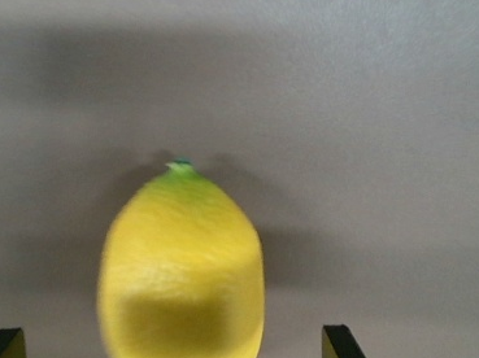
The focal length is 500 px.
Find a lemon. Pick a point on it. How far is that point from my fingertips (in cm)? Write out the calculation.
Where the fingertips would meet: at (175, 332), depth ≈ 16.4 cm
Lemon: at (181, 280), depth ≈ 16.8 cm
Ahead = object depth - fingertip depth = 16.8 - 16.4 = 0.4 cm
Right of the fingertips ≈ 0.2 cm
Down from the fingertips ≈ -1.6 cm
Straight-line distance = √(ahead² + right² + down²) = √(0.4² + 0.2² + (-1.6)²) = 1.7 cm
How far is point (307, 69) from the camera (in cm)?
20.3
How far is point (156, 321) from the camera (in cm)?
16.9
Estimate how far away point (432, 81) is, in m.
0.20
